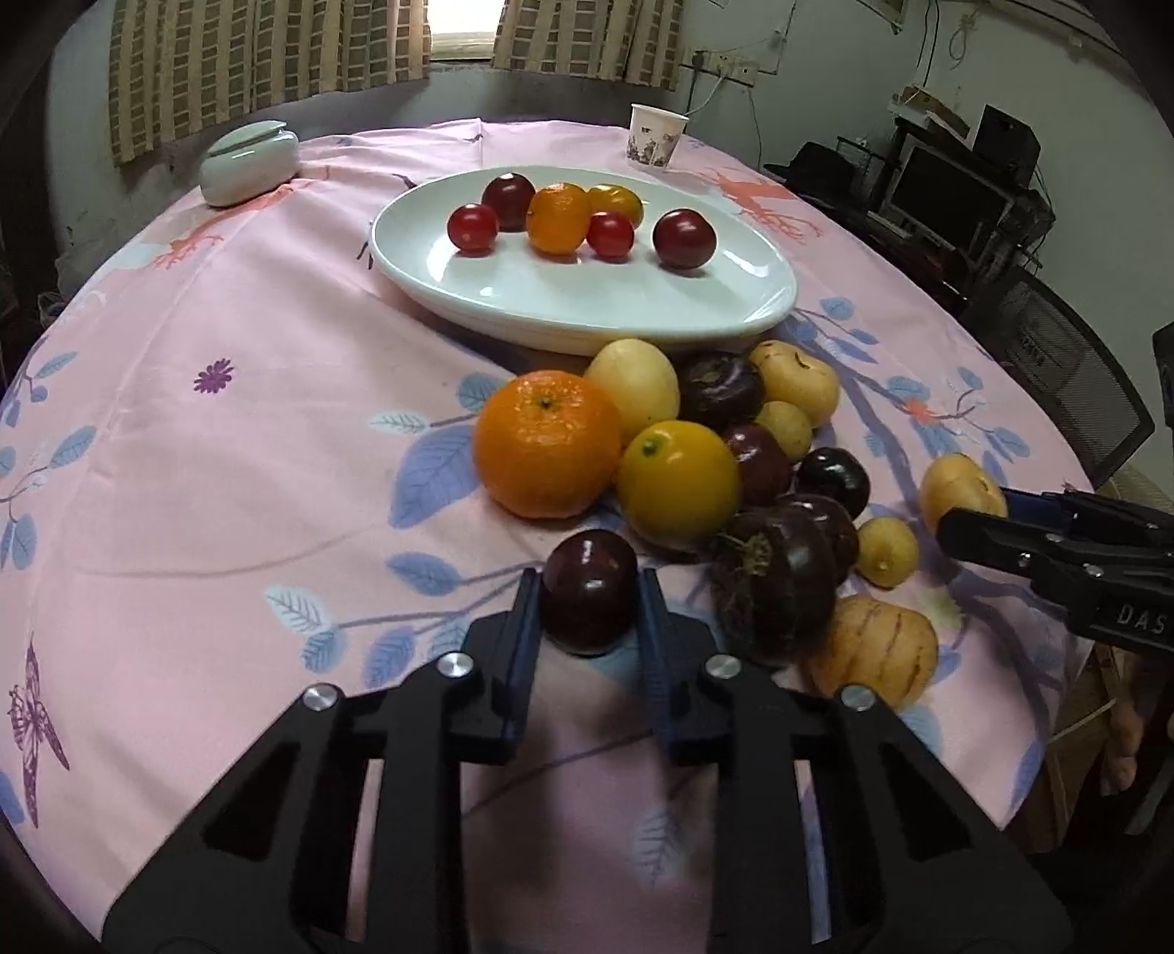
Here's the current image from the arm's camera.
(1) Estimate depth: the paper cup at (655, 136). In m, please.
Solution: That's 0.431 m.
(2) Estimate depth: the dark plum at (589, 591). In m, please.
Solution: That's 0.107 m.
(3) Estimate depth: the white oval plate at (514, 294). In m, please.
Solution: That's 0.222 m.
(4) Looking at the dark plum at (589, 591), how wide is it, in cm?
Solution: Best guess: 2.5 cm.
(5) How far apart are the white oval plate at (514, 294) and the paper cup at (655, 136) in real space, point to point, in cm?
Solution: My estimate is 38.9 cm.
